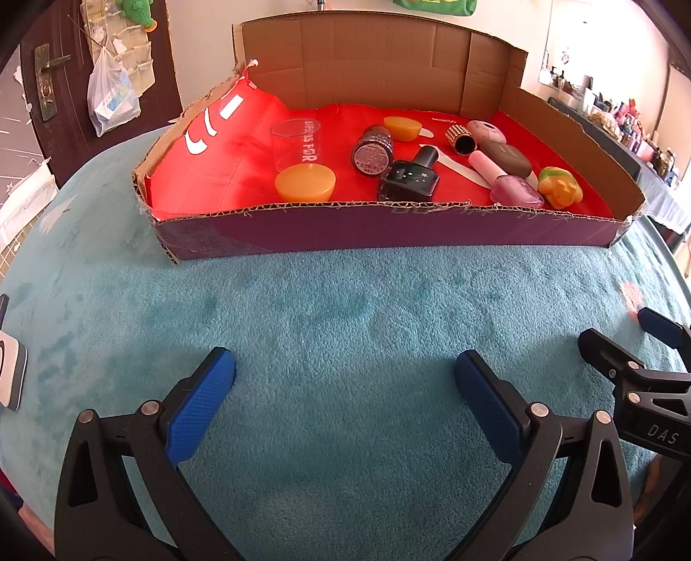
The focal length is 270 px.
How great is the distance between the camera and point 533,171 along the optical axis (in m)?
0.222

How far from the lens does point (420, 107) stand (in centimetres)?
29.3

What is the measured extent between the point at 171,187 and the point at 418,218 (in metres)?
0.130

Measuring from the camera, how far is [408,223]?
4.74 inches

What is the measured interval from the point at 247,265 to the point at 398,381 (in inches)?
3.78

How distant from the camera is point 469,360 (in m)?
0.094

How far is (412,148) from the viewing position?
217 mm

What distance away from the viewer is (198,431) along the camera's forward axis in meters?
0.069

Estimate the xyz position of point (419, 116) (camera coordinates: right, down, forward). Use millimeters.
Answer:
(95, -210, 286)

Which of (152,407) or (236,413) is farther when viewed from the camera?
(236,413)

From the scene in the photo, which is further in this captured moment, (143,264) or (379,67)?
(379,67)

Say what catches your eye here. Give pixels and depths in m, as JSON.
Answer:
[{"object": "teal fleece blanket", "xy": [345, 311], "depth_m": 0.123}, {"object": "shallow cardboard tray", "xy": [301, 225], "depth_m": 0.117}]

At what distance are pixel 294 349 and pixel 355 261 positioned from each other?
0.057 m

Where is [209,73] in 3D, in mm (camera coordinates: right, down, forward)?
(-619, -941, 821)

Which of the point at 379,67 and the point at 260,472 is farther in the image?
the point at 379,67

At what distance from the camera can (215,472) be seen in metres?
0.076

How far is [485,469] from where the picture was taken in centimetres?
7.8

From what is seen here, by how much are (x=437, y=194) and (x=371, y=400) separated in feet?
0.469
